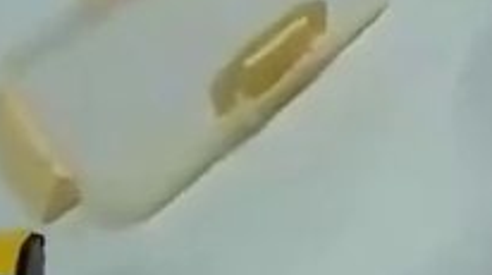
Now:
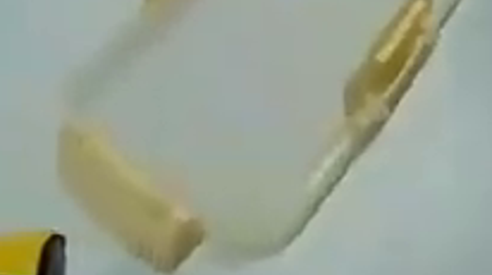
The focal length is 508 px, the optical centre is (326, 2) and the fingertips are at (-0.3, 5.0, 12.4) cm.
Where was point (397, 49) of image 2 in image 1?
[268, 58]
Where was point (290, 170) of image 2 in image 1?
[165, 154]
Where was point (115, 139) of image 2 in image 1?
[30, 106]
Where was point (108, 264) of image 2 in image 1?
[4, 210]
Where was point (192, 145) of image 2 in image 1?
[91, 121]
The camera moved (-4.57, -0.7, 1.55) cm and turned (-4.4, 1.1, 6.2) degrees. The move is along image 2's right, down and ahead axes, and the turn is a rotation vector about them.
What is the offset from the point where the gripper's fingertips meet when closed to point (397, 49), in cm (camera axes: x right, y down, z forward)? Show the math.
Same point in image 1: (268, 58)
Lens distortion: small
Without the rotation = (268, 58) rotated by (4.4, -1.1, -6.2) degrees = (263, 25)
Disparity in x = 263 − 397 = -134 px
Pixels from centre = 263 − 326 = -63 px
Depth = (focal length × move right − pixels from centre × move ahead) ÷ disparity = (508 × (-4.57) − (-63) × 1.55) ÷ (-134) = (-2321.56 − (-97.65)) ÷ (-134) = -2223.91 ÷ (-134) = 16.6 cm
Right of the camera = (x − centre x) × depth ÷ focal length = (397 − 326) × 16.6 ÷ 508 = 2.3 cm
Down from the camera = (y − centre y) × depth ÷ focal length = (49 − 2) × 16.6 ÷ 508 = 1.5 cm
From the fingertips = (right, down, depth) − fingertips = (2.3, 1.5, 16.6) − (-0.3, 5.0, 12.4) = (2.6, -3.5, 4.2) cm
Between the fingers? no
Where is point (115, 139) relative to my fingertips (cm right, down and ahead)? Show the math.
Same point in image 1: (30, 106)
Lens distortion: too large to triangulate
Depth by eye ≈ 17.4 cm
Right of the camera ≈ -7.9 cm
Down from the camera ≈ 5.1 cm
From the fingertips = (right, down, depth) − fingertips = (-7.9, 5.1, 17.4) − (-0.3, 5.0, 12.4) = (-7.6, 0.1, 5.0) cm
Between the fingers? no
